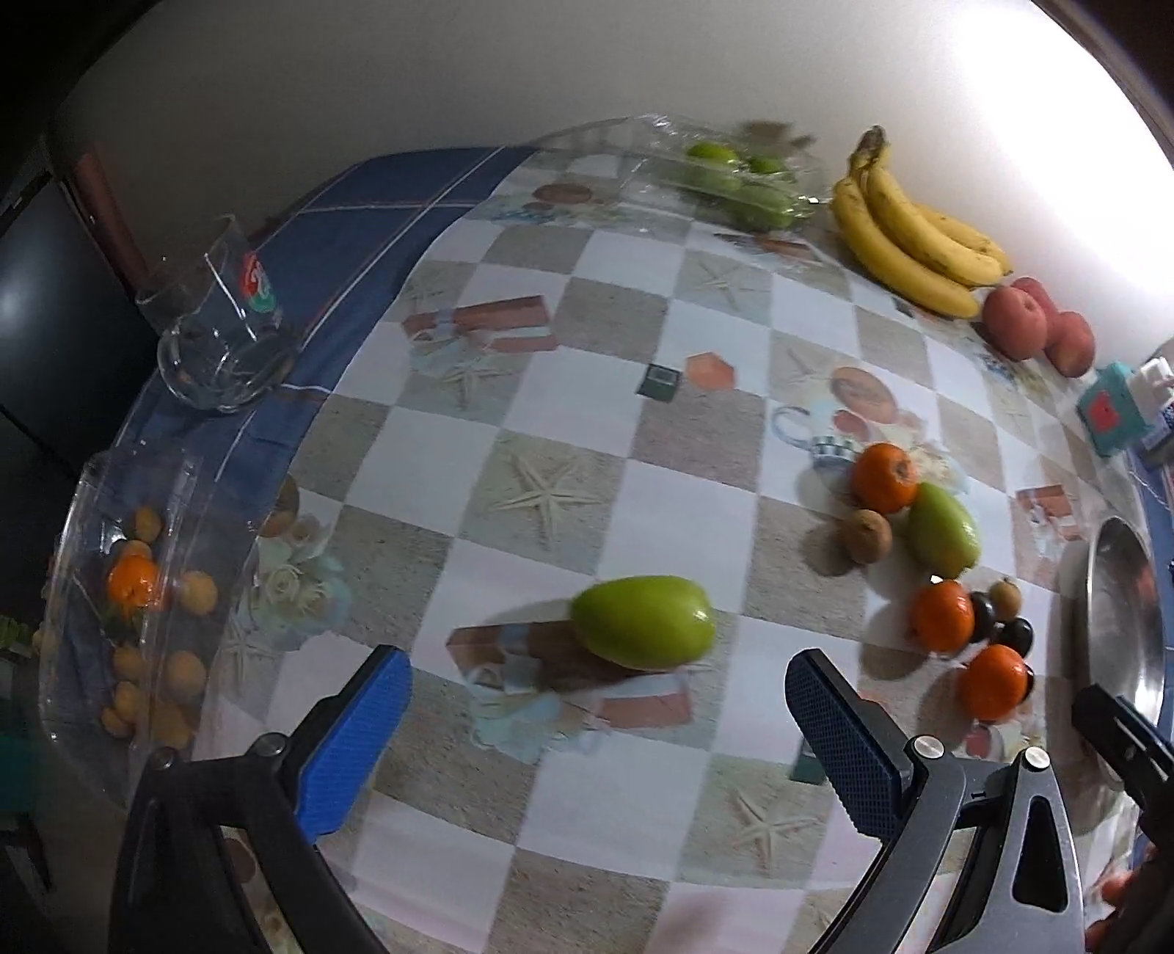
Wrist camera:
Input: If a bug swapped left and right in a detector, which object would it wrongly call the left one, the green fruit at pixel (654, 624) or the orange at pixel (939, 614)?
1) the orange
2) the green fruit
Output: 1
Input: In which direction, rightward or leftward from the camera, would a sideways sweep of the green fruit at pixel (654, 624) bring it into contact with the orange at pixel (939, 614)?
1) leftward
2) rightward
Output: 2
